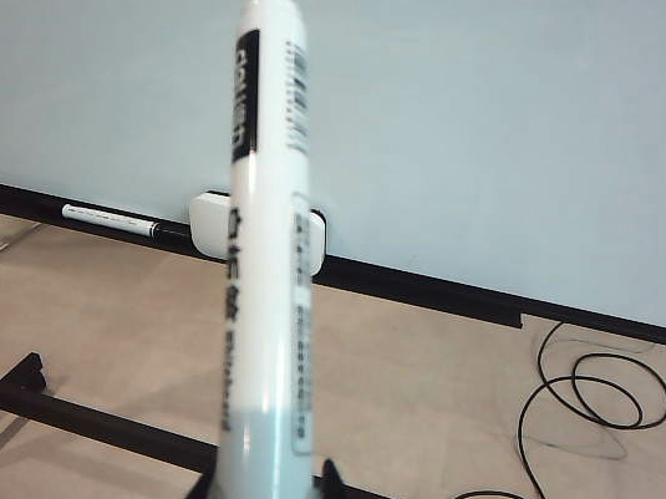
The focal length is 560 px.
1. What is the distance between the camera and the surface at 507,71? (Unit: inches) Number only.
15.6
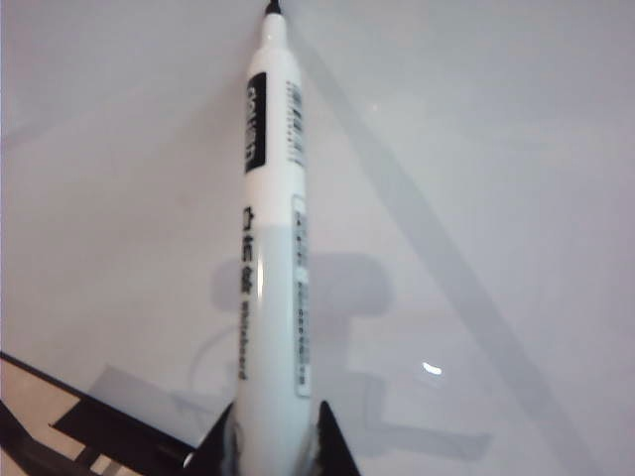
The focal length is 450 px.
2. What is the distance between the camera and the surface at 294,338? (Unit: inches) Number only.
3.7
